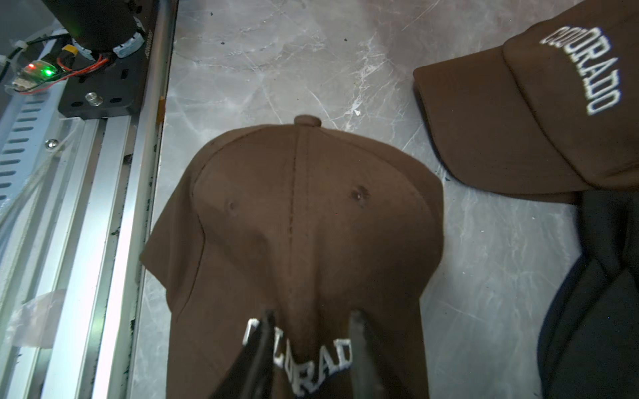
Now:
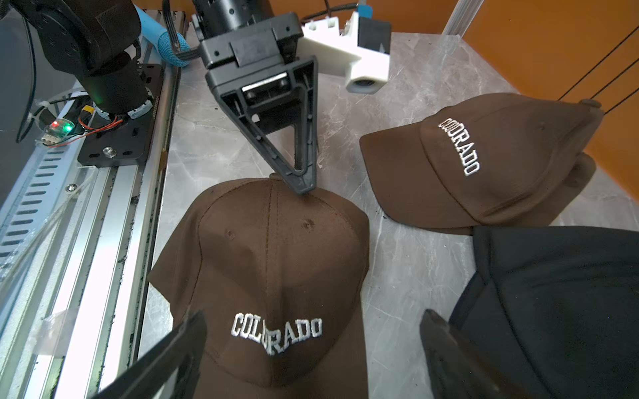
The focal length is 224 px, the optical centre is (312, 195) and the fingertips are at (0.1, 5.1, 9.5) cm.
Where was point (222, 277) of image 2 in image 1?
[231, 264]
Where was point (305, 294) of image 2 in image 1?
[350, 306]
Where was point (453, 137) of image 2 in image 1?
[576, 53]
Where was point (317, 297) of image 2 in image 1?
[368, 307]
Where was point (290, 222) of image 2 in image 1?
[330, 189]
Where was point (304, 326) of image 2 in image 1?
[347, 348]
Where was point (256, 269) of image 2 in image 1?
[274, 267]
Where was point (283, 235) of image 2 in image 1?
[317, 212]
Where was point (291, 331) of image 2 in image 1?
[328, 358]
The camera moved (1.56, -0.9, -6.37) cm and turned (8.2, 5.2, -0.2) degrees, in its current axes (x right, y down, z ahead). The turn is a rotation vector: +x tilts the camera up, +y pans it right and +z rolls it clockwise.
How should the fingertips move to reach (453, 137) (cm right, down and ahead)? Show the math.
Same point in image 1: (576, 53)
Lens distortion: small
Corrected for the turn = (576, 53) rotated by (-8.2, -5.2, 0.2) degrees = (517, 105)
Disparity in x = 517 - 453 = 64 px
Pixels from centre = 517 - 312 = 205 px
Depth = (focal length * move right - pixels from centre * move ahead) / disparity = (224 * 1.56 - 205 * (-6.37)) / 64 = (349.44 - (-1305.85)) / 64 = 1655.29 / 64 = 25.9 cm
Right of the camera ~ 16.4 cm
Down from the camera ~ -6.2 cm
Offset = (right, down, depth) - fingertips = (16.4, -6.2, 25.9) - (0.1, 5.1, 9.5) = (16.3, -11.3, 16.4) cm
Between the fingers? no
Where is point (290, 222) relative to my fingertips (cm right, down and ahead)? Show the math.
Same point in image 1: (330, 189)
Lens distortion: small
Corrected for the turn = (330, 189) rotated by (-8.2, -5.2, 0.2) degrees = (310, 221)
Disparity in x = 310 - 290 = 20 px
Pixels from centre = 310 - 312 = -2 px
Depth = (focal length * move right - pixels from centre * move ahead) / disparity = (224 * 1.56 - (-2) * (-6.37)) / 20 = (349.44 - 12.74) / 20 = 336.7 / 20 = 16.8 cm
Right of the camera = (x - centre x) * depth / focal length = (290 - 312) * 16.8 / 224 = -1.7 cm
Down from the camera = (y - centre y) * depth / focal length = (222 - 195) * 16.8 / 224 = 2.0 cm
Offset = (right, down, depth) - fingertips = (-1.7, 2.0, 16.8) - (0.1, 5.1, 9.5) = (-1.8, -3.1, 7.3) cm
Between the fingers? no
